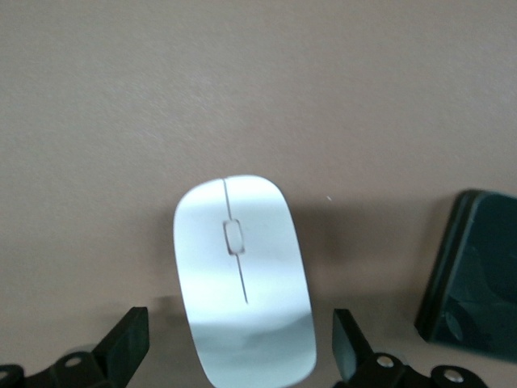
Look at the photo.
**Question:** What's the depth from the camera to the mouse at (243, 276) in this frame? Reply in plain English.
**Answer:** Roughly 148 mm from the viewpoint.

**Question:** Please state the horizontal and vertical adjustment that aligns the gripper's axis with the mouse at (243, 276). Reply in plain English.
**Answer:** 2 mm right and 26 mm up in the gripper frame.

